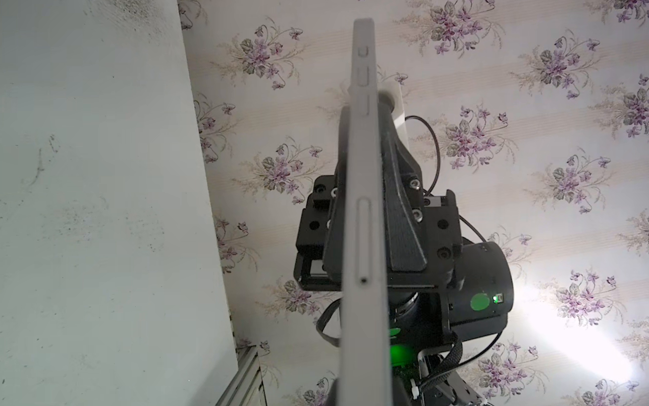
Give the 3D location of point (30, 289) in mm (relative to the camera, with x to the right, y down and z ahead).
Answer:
(-219, 61, 288)

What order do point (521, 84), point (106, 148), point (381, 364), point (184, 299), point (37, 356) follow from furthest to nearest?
point (521, 84) > point (184, 299) > point (106, 148) > point (37, 356) > point (381, 364)

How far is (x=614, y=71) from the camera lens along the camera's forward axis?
1.981 ft

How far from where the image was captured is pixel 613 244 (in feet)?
2.059

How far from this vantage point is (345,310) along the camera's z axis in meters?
0.066

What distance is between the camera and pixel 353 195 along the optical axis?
0.075 metres

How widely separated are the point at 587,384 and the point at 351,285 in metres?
0.862

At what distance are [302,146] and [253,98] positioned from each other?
125 mm

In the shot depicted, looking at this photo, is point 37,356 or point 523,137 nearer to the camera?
point 37,356

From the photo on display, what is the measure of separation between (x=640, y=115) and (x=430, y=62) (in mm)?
437

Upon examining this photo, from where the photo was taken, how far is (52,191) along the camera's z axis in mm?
318

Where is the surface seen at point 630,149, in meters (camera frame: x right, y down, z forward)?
(0.619, -0.101, 0.613)

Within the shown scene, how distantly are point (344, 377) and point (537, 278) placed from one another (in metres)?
0.738

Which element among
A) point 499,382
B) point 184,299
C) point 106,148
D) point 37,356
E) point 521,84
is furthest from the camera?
point 499,382

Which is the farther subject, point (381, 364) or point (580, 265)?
point (580, 265)

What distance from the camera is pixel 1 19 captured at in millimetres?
297

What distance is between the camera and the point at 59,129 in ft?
1.095

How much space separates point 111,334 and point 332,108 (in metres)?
0.477

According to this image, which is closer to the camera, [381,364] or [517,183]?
[381,364]

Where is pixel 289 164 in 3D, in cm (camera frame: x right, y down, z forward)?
(-6.4, -7.0, 68.3)

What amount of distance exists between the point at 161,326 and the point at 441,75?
23.48 inches

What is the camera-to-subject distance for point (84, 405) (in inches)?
12.53

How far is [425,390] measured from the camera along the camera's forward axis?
0.273m
